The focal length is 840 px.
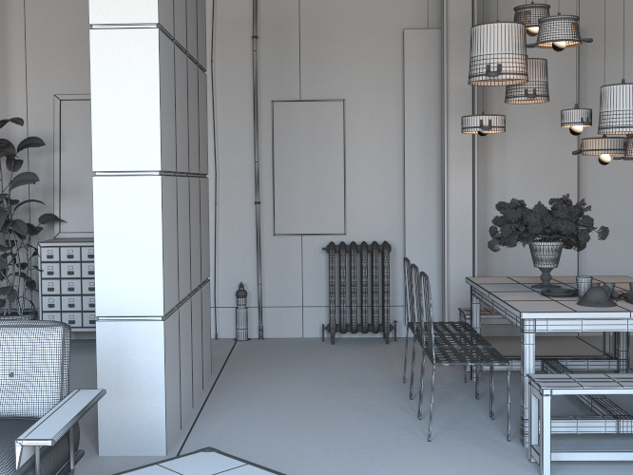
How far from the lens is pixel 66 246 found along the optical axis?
7686 millimetres

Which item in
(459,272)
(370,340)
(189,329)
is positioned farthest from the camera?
(370,340)

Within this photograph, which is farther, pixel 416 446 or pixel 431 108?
pixel 431 108

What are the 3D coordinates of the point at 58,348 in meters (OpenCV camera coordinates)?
(-1.17, 0.50, 3.79)

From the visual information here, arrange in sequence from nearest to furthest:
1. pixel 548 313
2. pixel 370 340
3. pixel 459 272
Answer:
pixel 548 313, pixel 459 272, pixel 370 340

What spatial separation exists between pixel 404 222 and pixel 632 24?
2.92 m

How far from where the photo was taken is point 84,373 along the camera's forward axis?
6882 millimetres

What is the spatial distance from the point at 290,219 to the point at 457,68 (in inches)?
85.2

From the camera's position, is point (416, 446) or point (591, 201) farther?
point (591, 201)

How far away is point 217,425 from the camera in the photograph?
5402 millimetres

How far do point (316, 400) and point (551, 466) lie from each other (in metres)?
1.89

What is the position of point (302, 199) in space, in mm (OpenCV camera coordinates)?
(-137, -371, 8311)

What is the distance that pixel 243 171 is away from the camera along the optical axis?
8.30 meters

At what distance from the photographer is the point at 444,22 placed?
7.53 m

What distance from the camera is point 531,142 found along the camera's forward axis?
8114mm

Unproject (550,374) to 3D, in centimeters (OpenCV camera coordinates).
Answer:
(128, 75, 466)

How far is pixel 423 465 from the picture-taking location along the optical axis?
463 centimetres

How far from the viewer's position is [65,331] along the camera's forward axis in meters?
3.82

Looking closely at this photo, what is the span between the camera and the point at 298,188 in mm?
8304

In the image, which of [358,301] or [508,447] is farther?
[358,301]

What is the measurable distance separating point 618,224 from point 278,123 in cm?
348

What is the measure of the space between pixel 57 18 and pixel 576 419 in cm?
613

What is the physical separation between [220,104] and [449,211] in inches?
97.0
